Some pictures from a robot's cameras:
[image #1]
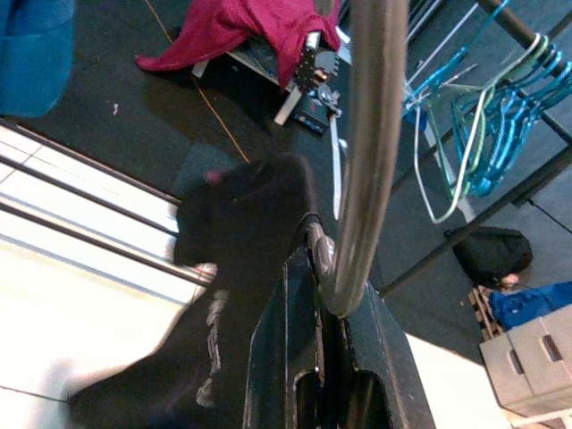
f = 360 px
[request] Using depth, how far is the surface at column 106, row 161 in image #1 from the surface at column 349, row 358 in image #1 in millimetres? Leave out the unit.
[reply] 1167
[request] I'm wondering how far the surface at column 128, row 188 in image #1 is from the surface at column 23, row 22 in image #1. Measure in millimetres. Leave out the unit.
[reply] 761
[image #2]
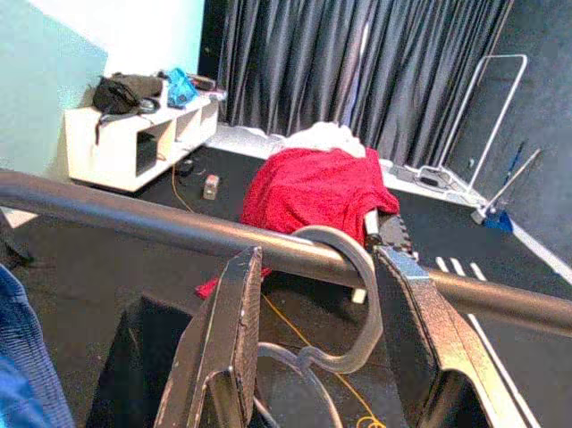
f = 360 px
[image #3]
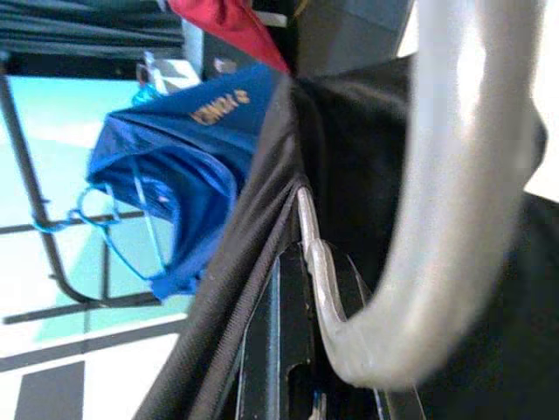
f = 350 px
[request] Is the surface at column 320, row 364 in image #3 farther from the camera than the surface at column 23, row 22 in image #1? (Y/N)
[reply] N
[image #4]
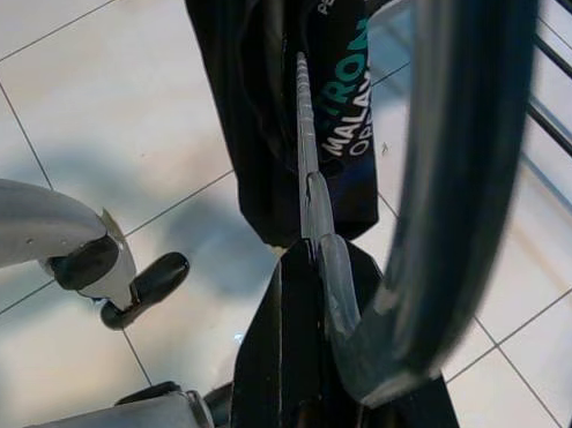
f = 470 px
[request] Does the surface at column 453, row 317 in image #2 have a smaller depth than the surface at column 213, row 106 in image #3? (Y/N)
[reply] Y
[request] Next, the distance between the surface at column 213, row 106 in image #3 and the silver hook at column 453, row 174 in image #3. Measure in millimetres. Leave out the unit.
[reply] 719
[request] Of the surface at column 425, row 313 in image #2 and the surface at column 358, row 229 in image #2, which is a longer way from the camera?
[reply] surface at column 358, row 229 in image #2
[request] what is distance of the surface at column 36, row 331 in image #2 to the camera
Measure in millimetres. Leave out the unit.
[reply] 252
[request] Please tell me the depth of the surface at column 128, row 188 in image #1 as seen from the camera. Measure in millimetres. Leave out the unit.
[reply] 1074
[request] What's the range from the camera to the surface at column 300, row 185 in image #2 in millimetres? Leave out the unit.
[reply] 1321
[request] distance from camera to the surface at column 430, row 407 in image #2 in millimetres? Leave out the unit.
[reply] 70
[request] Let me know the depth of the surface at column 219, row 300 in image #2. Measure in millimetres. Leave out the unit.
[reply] 82
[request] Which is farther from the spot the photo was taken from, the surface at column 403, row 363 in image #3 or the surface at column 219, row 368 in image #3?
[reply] surface at column 219, row 368 in image #3
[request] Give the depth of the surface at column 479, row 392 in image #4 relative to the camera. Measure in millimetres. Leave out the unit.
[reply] 788
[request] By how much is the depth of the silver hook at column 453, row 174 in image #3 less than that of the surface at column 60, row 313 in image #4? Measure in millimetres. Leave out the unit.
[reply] 780
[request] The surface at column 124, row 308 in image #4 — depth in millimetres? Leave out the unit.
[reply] 788
